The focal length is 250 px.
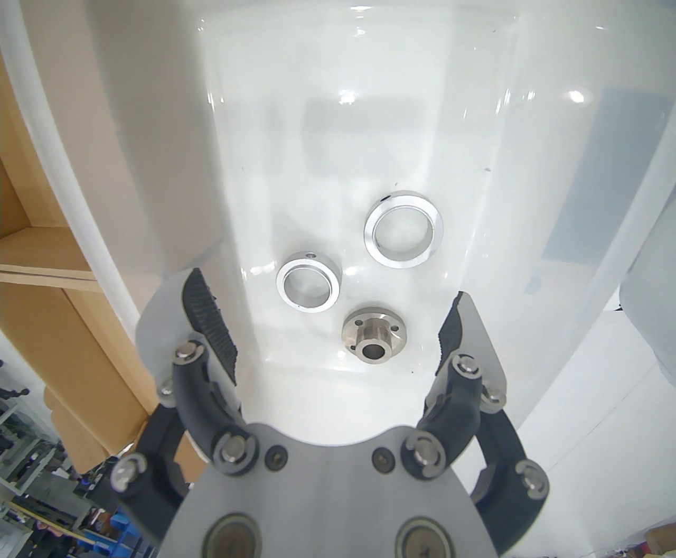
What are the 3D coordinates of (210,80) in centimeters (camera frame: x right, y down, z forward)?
(-6.9, -11.7, 14.0)

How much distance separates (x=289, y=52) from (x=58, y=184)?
0.13 m

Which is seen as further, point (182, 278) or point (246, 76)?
point (246, 76)

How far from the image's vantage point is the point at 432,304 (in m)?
0.20

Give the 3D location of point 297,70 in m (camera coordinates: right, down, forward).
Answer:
(-0.018, -0.117, 0.134)

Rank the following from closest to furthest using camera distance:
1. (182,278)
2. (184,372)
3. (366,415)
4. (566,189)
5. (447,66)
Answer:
1. (184,372)
2. (182,278)
3. (447,66)
4. (566,189)
5. (366,415)

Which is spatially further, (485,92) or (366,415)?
(366,415)

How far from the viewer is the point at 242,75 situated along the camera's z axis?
0.451 ft

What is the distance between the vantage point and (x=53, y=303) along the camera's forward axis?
25.1 cm

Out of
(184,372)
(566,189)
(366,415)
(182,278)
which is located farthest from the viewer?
(366,415)

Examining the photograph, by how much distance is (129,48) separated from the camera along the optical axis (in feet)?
0.32

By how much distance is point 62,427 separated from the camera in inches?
14.93

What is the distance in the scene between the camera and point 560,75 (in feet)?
0.39

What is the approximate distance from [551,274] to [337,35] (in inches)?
8.09

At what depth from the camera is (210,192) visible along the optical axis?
0.542 feet

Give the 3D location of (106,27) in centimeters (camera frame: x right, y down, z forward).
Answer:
(-8.6, -9.9, 8.4)

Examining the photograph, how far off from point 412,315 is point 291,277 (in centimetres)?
10.4

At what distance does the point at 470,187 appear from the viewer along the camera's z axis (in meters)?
0.15

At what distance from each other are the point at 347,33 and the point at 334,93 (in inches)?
1.11

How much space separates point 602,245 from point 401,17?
0.627 feet

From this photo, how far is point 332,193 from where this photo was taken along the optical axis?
167 millimetres

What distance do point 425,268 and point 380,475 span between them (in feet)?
0.51
